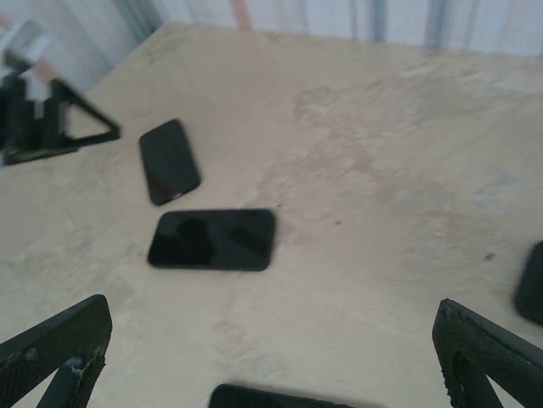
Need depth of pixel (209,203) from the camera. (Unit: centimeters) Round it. 42 cm.
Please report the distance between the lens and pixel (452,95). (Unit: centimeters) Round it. 41 cm.
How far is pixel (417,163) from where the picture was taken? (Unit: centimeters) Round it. 37 cm.
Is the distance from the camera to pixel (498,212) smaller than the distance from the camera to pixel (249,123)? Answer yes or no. Yes.
